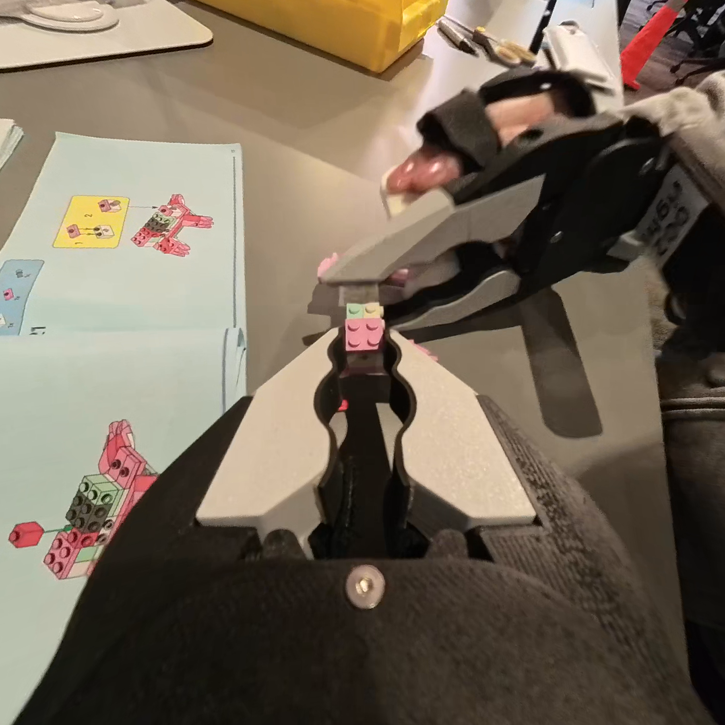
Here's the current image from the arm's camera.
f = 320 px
[INFO] the lego model at (x=363, y=335) or the point at (x=317, y=479) farther away: the lego model at (x=363, y=335)
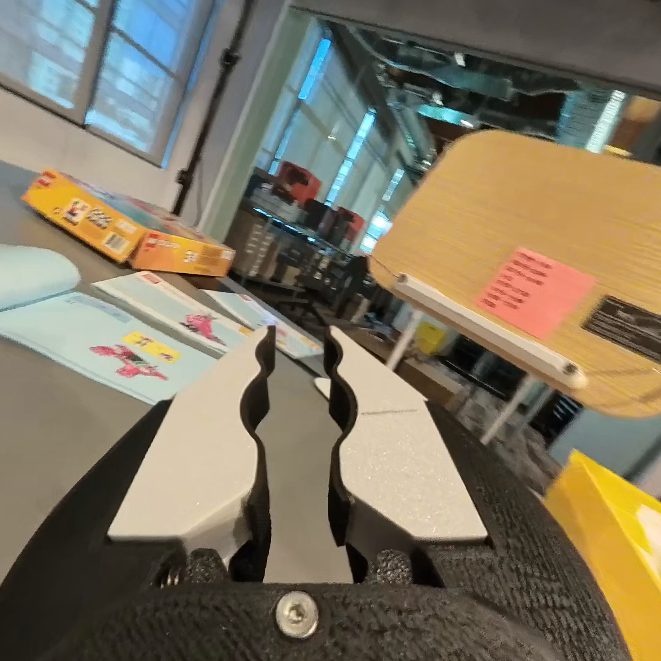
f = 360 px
[INFO] the orange lego box at (x=130, y=229) or the point at (x=582, y=133) farther away: the point at (x=582, y=133)
